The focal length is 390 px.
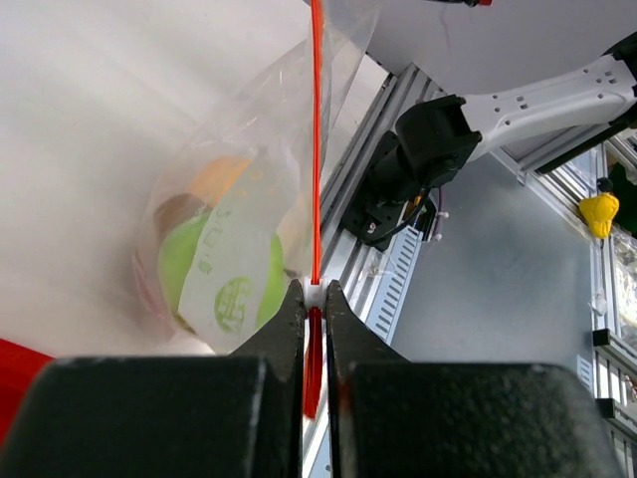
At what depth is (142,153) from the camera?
0.39 m

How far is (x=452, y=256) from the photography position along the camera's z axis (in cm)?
56.2

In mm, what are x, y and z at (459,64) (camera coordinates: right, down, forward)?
(243, -314, 682)

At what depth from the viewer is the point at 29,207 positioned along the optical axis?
0.32m

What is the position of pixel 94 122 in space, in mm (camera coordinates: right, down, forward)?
(-225, -117, 380)

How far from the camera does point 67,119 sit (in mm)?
369

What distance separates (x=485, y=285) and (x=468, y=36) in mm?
414

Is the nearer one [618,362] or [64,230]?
[64,230]

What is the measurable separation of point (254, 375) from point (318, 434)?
9.5 centimetres

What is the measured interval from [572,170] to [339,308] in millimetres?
986

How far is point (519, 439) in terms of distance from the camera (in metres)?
0.03

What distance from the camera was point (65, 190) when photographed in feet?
1.13

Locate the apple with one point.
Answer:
(177, 259)

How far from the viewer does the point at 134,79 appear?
422 millimetres

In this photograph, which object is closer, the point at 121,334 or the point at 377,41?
the point at 121,334

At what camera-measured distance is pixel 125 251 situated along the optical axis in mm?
348

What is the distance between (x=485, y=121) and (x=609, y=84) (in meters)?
0.14

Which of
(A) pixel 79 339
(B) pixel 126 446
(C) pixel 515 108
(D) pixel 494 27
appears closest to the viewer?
(B) pixel 126 446
